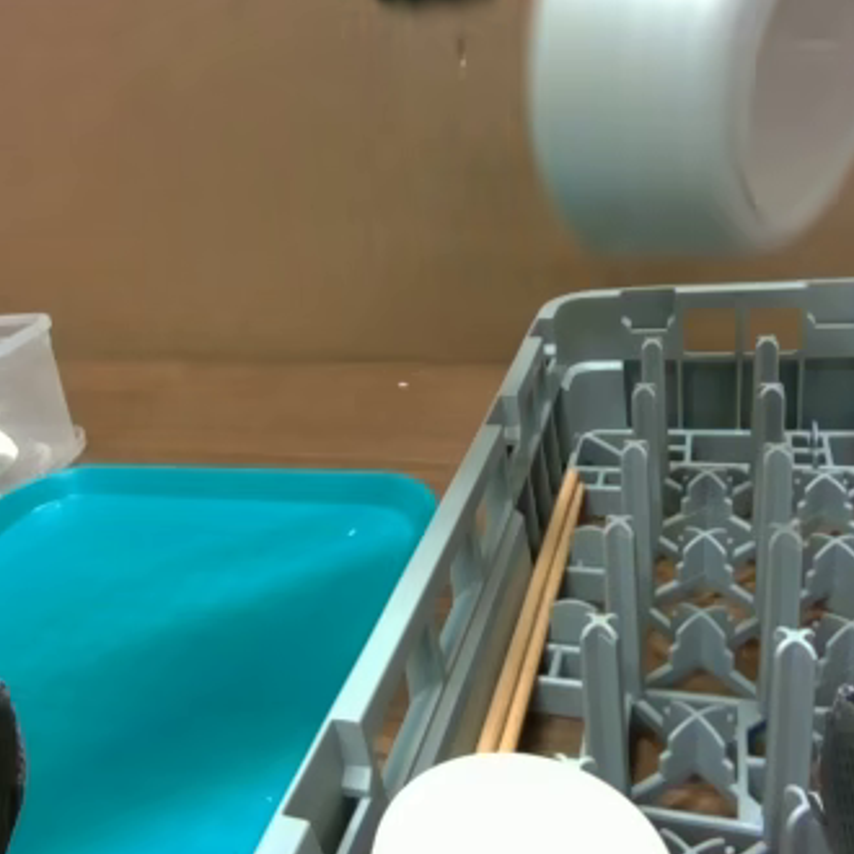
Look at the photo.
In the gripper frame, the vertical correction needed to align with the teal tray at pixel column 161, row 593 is 0.20m down.
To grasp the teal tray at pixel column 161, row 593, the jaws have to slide left.
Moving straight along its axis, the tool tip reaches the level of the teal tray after 0.29m.
